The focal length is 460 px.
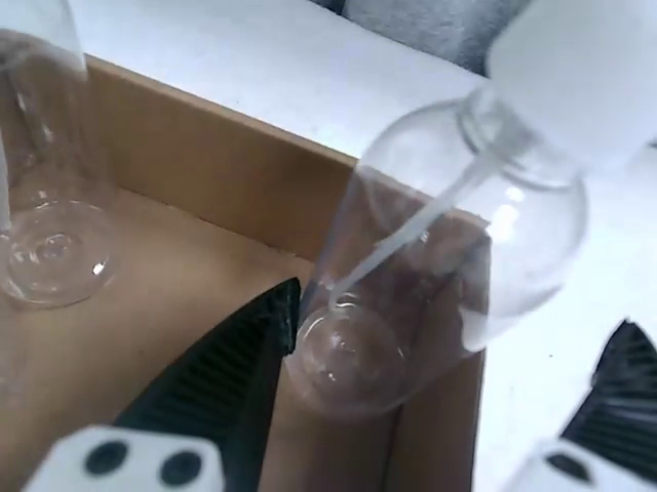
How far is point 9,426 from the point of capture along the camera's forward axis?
0.14 m

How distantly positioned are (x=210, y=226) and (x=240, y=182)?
0.113ft

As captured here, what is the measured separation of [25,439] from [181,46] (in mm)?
198

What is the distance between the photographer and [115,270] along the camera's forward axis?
173 millimetres

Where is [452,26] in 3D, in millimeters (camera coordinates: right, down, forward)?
(67, -130, 273)

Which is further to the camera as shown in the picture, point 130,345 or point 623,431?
point 130,345

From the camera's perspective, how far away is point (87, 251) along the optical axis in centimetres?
17.5

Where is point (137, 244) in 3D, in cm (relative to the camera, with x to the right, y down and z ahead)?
(-7.8, -0.1, 18.1)

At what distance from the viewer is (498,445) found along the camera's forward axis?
156 mm

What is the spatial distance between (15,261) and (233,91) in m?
0.13

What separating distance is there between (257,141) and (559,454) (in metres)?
0.12

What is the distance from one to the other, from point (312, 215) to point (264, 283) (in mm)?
36

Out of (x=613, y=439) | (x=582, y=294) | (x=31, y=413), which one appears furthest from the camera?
(x=582, y=294)

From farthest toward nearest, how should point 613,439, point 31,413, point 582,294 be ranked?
point 582,294 → point 31,413 → point 613,439

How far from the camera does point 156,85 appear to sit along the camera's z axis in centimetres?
14.4

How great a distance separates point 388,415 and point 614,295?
0.400 feet

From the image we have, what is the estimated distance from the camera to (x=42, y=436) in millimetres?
136

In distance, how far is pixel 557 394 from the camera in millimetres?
172

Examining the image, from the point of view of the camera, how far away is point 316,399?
0.522 ft

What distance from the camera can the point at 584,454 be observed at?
72mm

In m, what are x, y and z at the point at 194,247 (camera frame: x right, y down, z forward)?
(-0.057, 0.000, 0.185)

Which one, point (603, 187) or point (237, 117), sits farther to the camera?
point (603, 187)

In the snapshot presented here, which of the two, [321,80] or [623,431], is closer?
[623,431]
